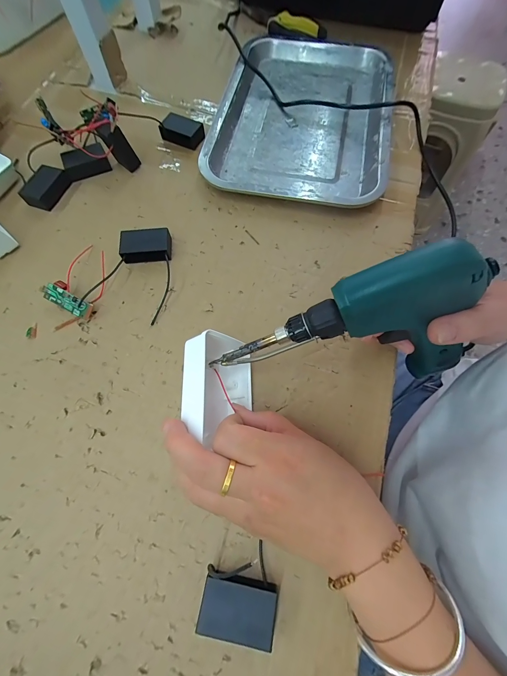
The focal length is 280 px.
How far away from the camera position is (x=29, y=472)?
222 millimetres

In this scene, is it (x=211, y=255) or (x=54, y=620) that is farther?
(x=211, y=255)

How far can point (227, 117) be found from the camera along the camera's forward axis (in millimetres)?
355

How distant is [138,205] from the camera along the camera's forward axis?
323 millimetres

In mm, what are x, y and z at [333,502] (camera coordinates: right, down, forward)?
(46, 95, 163)

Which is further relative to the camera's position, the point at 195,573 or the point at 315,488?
the point at 195,573

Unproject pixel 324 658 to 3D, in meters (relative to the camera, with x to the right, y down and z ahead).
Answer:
(0.046, 0.207, 0.181)

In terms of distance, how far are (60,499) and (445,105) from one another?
52.60 inches

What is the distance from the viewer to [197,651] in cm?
18.4

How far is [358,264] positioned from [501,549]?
23.6cm

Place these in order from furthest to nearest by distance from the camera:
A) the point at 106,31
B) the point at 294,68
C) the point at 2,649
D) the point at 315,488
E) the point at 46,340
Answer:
the point at 294,68 > the point at 106,31 > the point at 46,340 > the point at 2,649 > the point at 315,488

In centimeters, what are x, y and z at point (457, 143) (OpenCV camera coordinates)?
(69.4, -66.1, 95.5)

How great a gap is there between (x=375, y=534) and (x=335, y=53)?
1.921 ft

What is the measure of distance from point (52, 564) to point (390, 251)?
39.3 cm

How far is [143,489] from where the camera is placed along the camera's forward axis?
218 millimetres

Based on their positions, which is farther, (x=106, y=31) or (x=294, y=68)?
(x=294, y=68)

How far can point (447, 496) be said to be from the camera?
19.9cm

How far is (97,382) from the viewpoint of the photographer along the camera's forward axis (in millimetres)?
248

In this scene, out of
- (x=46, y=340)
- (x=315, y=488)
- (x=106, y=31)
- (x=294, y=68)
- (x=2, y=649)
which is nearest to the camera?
(x=315, y=488)

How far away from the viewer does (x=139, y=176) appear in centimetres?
34.0

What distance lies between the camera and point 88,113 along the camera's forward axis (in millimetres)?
363

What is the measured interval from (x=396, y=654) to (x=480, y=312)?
202 millimetres

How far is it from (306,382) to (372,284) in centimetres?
10.7
